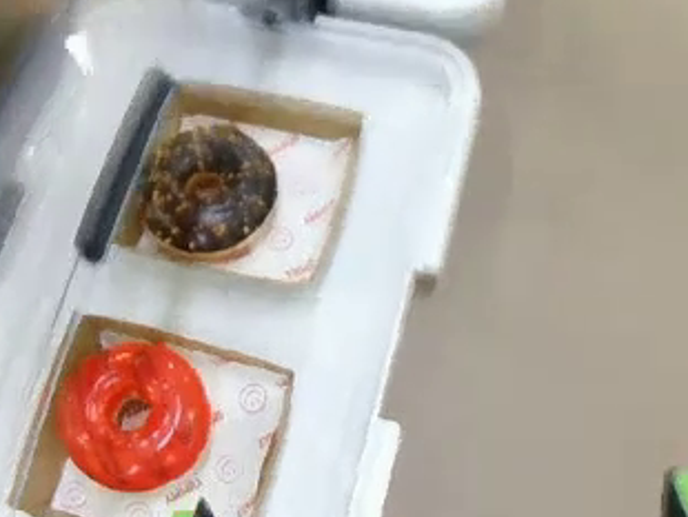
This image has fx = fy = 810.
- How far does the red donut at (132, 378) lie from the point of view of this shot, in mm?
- 462 millimeters
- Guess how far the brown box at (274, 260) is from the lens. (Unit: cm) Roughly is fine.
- 52 centimeters
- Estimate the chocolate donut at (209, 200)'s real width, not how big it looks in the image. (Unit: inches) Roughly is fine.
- 3 inches
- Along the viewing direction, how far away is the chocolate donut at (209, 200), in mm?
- 511 millimeters
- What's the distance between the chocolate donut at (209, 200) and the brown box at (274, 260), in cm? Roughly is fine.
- 6 centimeters
